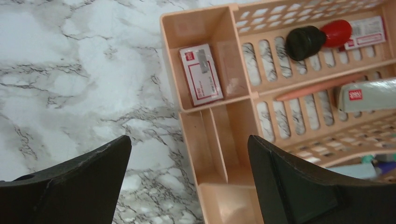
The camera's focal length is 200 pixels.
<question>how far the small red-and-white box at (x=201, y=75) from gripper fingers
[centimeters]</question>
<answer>11.3</answer>
